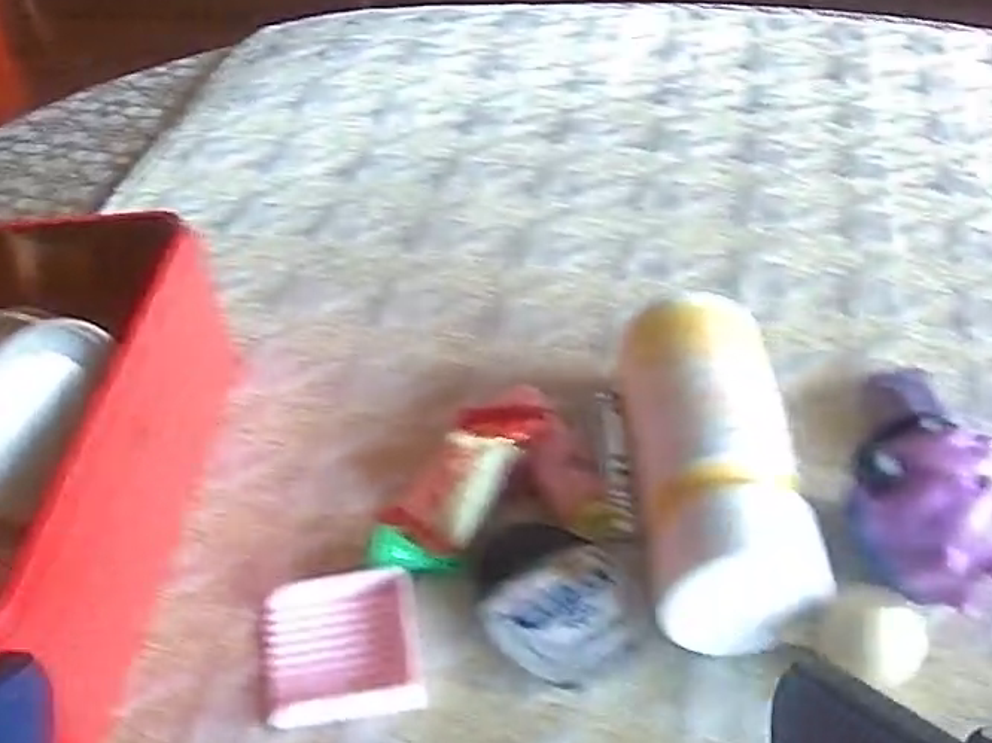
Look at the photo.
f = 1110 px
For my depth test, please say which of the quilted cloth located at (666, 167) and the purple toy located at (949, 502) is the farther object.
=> quilted cloth
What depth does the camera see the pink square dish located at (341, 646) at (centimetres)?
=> 30.2
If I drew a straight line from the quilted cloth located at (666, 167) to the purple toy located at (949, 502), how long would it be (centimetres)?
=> 24.2
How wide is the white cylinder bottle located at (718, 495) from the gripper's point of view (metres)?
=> 0.044
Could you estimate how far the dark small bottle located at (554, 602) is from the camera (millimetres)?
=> 287
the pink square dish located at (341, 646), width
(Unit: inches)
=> 1.8
